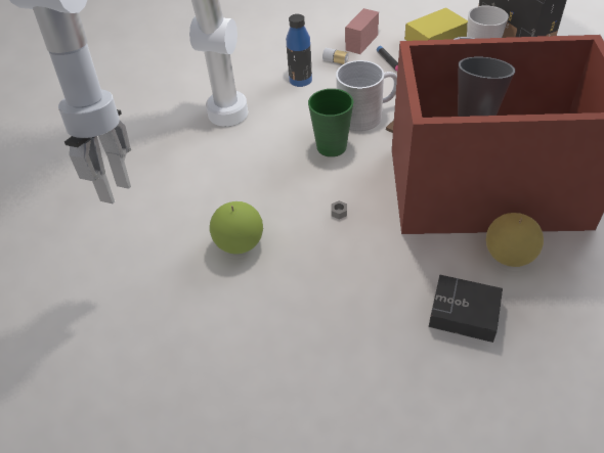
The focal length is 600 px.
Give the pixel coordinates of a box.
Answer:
(466, 308)

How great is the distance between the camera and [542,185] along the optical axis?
33.76 inches

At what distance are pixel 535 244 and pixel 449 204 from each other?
0.134 meters

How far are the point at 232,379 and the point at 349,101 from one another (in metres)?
0.509

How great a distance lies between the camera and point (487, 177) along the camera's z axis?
2.781ft

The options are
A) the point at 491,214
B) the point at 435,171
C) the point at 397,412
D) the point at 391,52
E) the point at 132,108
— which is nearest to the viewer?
the point at 397,412

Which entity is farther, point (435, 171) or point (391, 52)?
point (391, 52)

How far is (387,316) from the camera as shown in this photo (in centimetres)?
84.5

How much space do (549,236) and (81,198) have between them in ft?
2.534

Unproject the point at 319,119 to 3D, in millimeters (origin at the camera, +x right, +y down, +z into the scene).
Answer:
(30, -180, 1002)

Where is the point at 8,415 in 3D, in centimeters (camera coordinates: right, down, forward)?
(-37.7, 24.3, 77.8)

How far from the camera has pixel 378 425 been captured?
741mm

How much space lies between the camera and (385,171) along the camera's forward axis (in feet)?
3.415

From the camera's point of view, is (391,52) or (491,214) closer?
(491,214)

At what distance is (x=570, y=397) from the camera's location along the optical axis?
2.465 feet

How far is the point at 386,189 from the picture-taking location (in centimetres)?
101.1

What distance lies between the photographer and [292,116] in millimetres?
1157

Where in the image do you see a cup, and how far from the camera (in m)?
(334, 125), 1.007 m

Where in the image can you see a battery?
[335,55]

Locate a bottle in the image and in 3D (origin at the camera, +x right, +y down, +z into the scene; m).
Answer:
(298, 52), at (-0.007, -0.337, 1.159)

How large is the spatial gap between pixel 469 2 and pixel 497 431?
1042mm
